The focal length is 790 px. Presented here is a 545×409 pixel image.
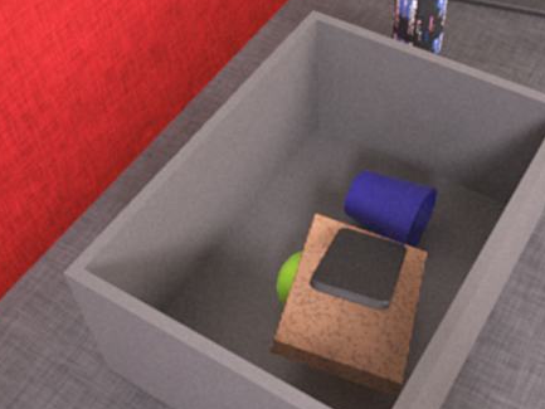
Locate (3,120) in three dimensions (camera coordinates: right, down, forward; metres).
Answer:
(-0.399, -0.125, 1.184)

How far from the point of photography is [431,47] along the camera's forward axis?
1.03 metres

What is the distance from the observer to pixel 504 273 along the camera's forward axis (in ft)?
2.53

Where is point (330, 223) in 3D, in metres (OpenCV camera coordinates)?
(0.057, 0.019, 0.777)

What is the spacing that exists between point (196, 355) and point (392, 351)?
0.18m

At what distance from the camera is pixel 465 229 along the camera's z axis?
0.87 meters

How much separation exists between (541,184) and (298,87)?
0.29 m

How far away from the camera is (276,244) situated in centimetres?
87.3

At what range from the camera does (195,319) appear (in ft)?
2.69

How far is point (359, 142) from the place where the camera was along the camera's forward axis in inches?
37.81

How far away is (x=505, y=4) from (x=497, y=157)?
0.36 m

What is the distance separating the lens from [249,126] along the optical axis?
0.82 m

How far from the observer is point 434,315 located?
80.6cm

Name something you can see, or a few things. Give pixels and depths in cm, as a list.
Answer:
- cup (390,207): 81.3 cm
